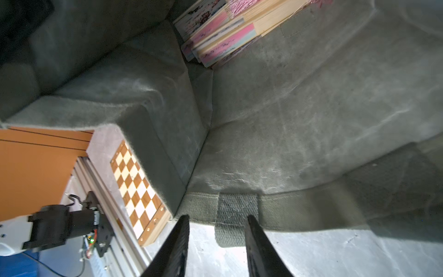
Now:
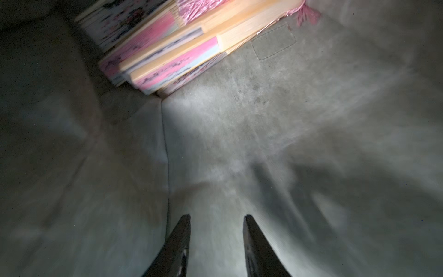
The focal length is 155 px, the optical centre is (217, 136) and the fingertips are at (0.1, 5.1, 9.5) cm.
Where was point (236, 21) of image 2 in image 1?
[267, 10]
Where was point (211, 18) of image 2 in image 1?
[250, 10]
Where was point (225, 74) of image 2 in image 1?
[258, 49]
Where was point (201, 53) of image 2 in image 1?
[242, 36]
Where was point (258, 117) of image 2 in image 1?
[278, 76]
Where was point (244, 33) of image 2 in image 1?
[274, 19]
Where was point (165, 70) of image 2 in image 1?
[218, 48]
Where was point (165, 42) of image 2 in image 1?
[220, 29]
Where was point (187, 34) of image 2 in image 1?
[233, 22]
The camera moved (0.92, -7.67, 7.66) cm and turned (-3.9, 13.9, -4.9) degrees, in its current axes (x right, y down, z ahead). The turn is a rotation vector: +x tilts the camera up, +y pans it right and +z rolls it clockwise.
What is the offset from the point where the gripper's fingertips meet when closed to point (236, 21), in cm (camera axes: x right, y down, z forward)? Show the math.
Match in image 1: (267, 10)
Lens distortion: small, but non-square pixels can throw off triangulation
Depth: about 17.2 cm
Right of the camera: about 2.1 cm
Down from the camera: about -11.8 cm
Offset = (right, down, depth) - fingertips = (2.1, -11.8, 17.2) - (0.1, 5.1, 9.5) = (2.0, -16.9, 7.7) cm
Between the fingers? no
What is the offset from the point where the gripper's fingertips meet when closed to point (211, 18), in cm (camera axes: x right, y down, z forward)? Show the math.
Match in image 1: (250, 10)
Lens distortion: small, but non-square pixels can throw off triangulation
Depth: about 16.7 cm
Right of the camera: about -0.6 cm
Down from the camera: about -11.8 cm
Offset = (right, down, depth) - fingertips = (-0.6, -11.8, 16.7) - (0.1, 5.1, 9.5) = (-0.7, -16.9, 7.2) cm
Between the fingers? no
